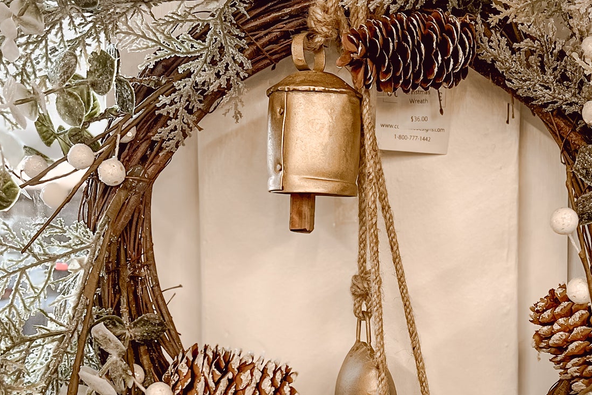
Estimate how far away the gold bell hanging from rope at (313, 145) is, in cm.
70.6
